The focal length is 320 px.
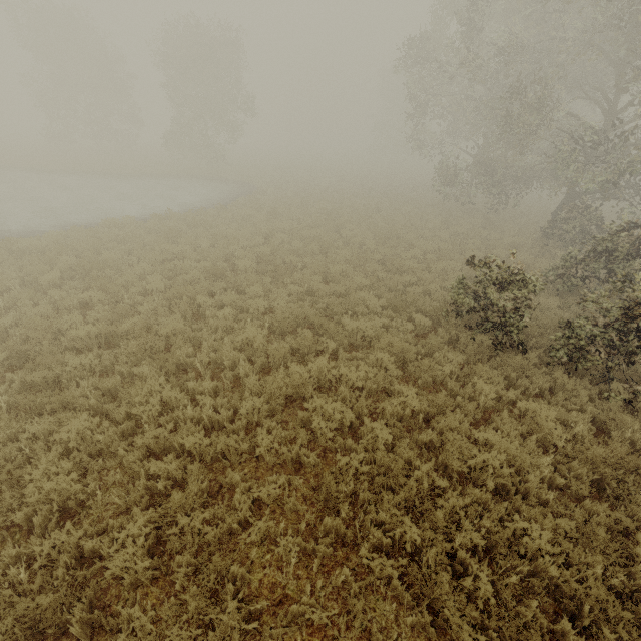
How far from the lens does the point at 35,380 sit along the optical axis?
607 centimetres

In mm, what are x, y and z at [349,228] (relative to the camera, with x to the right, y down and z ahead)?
(1478, -4745, 16594)

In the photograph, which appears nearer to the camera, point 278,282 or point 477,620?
point 477,620

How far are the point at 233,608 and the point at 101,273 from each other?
958cm

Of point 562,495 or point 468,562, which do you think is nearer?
point 468,562

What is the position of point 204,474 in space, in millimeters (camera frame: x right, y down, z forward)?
(-1716, 2280, 4754)

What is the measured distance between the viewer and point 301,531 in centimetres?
443

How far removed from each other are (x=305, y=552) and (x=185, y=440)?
2567mm

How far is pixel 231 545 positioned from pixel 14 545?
110 inches

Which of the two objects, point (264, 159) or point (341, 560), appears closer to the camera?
point (341, 560)

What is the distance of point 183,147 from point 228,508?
34455mm

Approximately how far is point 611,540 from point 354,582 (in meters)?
3.88

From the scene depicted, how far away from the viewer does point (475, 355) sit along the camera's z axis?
26.9 feet

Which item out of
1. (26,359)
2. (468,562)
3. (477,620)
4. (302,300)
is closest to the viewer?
(477,620)

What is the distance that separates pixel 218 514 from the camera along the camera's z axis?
4.57 meters

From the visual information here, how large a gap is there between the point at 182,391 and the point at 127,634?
370 centimetres

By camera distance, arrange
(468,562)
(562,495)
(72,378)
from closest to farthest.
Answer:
1. (468,562)
2. (562,495)
3. (72,378)

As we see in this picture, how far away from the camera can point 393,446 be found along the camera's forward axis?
5883 millimetres

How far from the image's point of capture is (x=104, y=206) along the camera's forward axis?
1892cm

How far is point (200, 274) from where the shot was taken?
10.5 m

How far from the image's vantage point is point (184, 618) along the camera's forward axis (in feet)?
11.1
